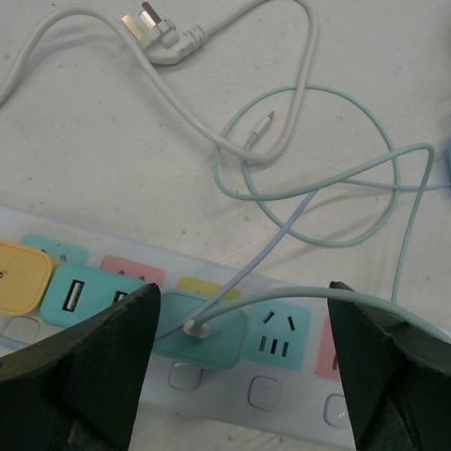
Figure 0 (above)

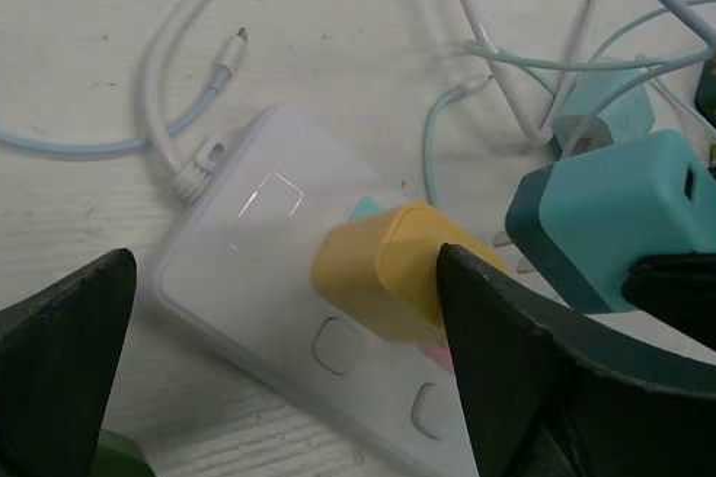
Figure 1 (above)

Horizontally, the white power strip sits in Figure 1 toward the left.
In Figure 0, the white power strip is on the right.
